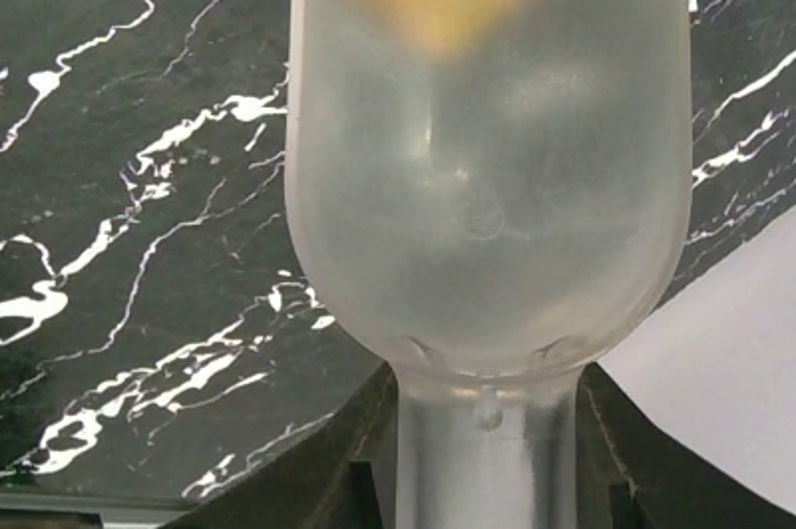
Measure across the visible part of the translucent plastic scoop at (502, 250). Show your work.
Actual size: about 5.1 cm
Opposite edges: (297, 250), (677, 250)
Size in the image = 677 - 297 = 380 px
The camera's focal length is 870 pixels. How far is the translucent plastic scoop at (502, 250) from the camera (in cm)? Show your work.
Depth = focal length * actual size / size in the image = 870 * 5.1 / 380 = 11.7 cm
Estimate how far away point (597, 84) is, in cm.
11.0
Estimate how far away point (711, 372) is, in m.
0.543
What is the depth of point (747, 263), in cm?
54.3
